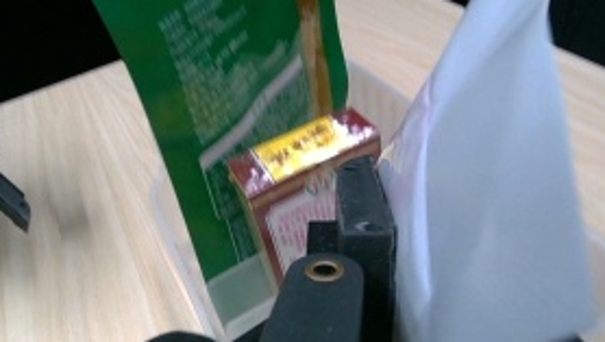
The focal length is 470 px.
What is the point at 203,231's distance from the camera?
0.20 meters

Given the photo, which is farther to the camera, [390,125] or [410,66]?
[410,66]

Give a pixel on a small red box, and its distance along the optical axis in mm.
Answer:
(299, 186), 184 mm

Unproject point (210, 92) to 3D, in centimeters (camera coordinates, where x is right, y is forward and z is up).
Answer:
(-3.4, 17.6, 2.9)

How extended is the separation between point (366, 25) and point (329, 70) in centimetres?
28.1

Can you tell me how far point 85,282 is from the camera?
0.32 metres

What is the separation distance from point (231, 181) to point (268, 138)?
0.04 meters

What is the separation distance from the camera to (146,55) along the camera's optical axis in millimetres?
148

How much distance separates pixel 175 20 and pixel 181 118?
0.108ft

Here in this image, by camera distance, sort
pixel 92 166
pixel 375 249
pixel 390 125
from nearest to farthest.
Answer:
1. pixel 375 249
2. pixel 390 125
3. pixel 92 166

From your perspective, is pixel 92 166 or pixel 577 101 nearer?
pixel 577 101

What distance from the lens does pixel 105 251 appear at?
34.0 cm

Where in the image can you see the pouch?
[495,214]

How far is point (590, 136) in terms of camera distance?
1.114 feet

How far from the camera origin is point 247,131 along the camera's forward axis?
203 mm

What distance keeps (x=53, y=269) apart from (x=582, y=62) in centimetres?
46.2

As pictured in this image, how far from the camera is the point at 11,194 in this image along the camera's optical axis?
31.6 centimetres

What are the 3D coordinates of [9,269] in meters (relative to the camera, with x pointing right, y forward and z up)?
(-0.205, 0.344, -0.068)

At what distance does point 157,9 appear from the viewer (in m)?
0.15
